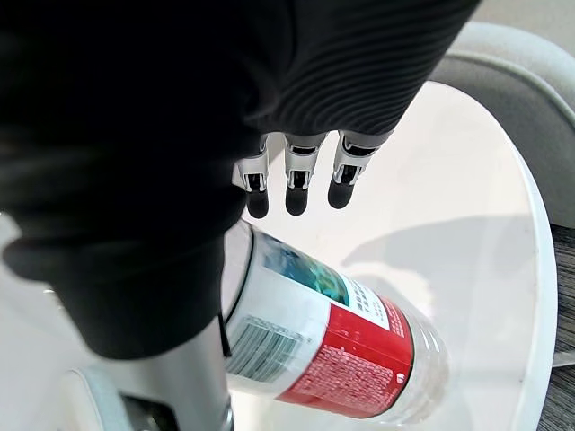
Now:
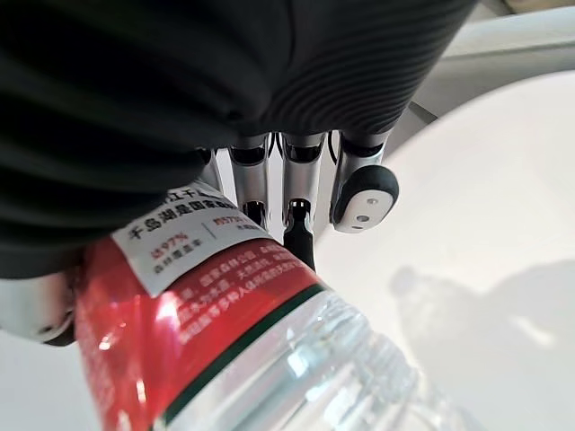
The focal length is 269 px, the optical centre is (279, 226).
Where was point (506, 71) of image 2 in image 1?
hidden
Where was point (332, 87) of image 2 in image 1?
on the gripper
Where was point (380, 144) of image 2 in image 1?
on the gripper
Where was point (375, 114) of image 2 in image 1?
on the gripper
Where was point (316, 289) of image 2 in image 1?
on the gripper
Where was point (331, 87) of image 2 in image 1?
on the gripper
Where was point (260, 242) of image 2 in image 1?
on the gripper
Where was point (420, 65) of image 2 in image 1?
on the gripper
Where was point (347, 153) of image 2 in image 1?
on the gripper
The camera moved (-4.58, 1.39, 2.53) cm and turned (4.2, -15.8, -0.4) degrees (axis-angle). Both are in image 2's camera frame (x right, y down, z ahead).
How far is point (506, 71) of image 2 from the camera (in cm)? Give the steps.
In image 1: hidden, so can't triangulate
Estimated depth ≈ 30.0 cm
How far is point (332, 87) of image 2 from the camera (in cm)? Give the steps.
In image 1: it moves with the camera, so can't triangulate
Estimated depth ≈ 6.2 cm
